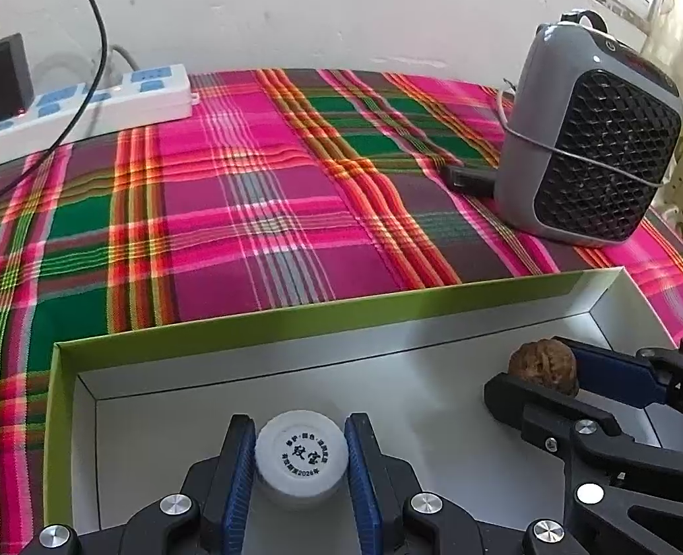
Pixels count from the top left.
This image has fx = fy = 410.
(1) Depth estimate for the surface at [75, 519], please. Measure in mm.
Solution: 77 millimeters or so.
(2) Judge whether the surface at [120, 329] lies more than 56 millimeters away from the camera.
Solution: yes
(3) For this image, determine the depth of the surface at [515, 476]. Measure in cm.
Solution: 12.5 centimeters, roughly.
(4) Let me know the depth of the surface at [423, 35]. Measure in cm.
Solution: That's 43.1 centimeters.
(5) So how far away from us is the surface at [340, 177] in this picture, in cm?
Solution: Estimated at 23.7 centimeters.
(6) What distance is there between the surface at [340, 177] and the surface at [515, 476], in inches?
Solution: Approximately 7.2 inches.
